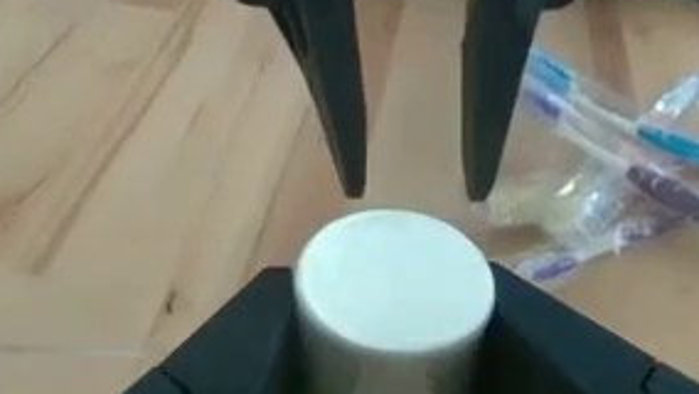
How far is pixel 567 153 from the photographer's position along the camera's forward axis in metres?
0.37

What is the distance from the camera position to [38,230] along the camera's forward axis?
32.3cm

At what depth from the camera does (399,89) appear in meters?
0.42

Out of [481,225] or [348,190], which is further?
[481,225]

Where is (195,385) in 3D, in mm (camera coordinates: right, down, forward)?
(-14, 16, 70)

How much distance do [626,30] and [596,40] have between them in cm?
2.4

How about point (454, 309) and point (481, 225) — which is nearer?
point (454, 309)

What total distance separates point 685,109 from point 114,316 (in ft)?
0.98

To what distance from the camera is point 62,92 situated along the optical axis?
1.299 ft

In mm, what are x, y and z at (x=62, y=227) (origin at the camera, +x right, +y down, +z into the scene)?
(-119, 13, 326)

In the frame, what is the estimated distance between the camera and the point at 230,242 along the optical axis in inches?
12.86

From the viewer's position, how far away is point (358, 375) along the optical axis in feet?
0.28

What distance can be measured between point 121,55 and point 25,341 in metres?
0.19

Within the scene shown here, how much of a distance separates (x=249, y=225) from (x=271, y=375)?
0.26 m

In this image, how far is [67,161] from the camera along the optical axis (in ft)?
1.17

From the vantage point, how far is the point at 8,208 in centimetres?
33.2

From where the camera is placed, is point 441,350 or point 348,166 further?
point 348,166

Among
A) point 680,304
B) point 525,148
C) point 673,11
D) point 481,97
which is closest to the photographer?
point 481,97

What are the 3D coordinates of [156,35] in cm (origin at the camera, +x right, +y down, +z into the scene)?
(-11.0, -9.1, 44.3)

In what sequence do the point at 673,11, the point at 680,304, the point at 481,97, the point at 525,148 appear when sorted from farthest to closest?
the point at 673,11, the point at 525,148, the point at 680,304, the point at 481,97

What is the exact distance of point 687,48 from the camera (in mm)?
473

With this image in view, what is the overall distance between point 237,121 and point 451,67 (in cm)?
12.7

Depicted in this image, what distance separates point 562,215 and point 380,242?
0.24 m
